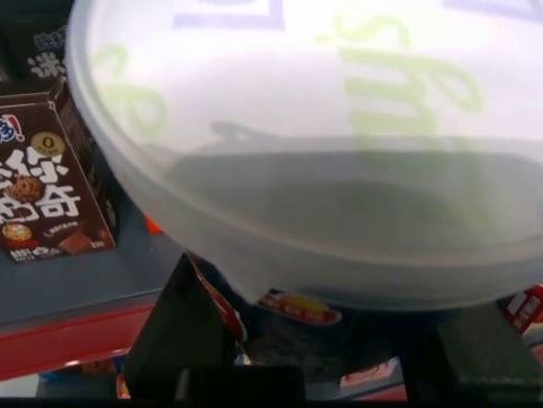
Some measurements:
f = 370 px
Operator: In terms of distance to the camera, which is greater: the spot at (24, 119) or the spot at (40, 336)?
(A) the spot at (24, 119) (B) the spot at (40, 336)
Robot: B
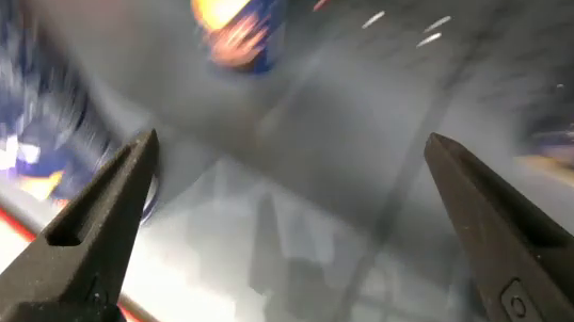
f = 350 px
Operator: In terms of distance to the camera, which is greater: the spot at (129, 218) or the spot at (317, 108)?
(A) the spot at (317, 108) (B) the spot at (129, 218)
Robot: A
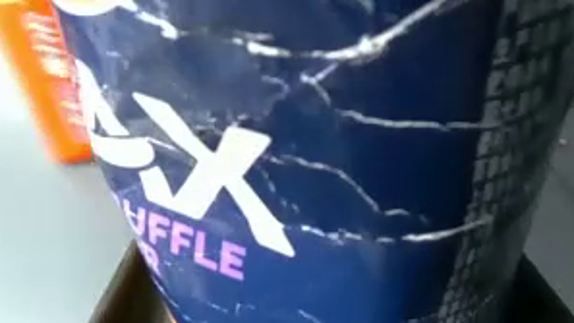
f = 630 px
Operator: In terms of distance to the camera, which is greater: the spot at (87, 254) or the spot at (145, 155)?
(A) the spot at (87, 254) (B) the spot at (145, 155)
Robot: A
